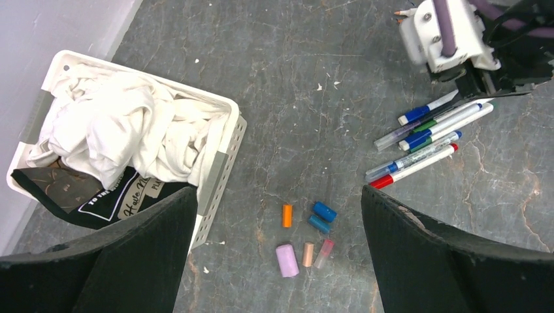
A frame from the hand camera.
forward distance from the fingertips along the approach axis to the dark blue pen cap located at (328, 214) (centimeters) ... 10.0
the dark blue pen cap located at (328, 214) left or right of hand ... right
